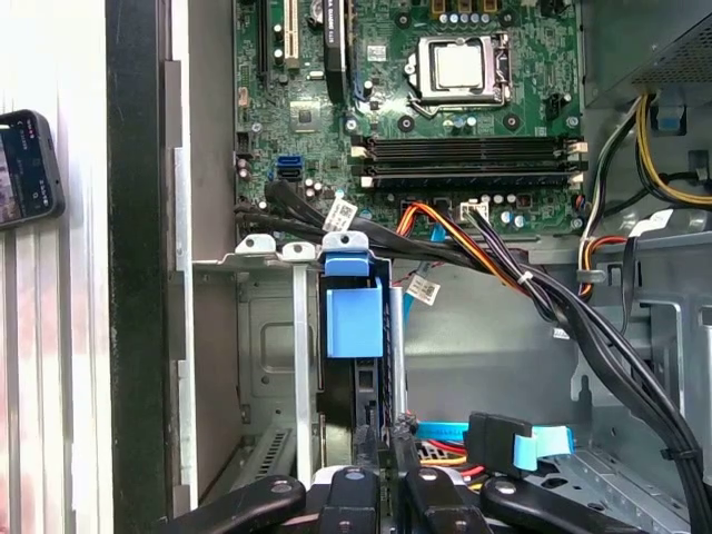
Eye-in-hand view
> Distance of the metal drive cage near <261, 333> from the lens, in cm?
approximately 31.9 centimetres
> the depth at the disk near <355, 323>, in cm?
approximately 16.6 centimetres
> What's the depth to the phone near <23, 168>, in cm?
approximately 30.9 centimetres
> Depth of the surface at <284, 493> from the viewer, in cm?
approximately 10.2 centimetres
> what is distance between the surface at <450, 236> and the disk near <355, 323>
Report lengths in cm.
approximately 12.5 centimetres
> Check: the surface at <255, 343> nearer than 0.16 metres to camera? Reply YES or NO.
NO
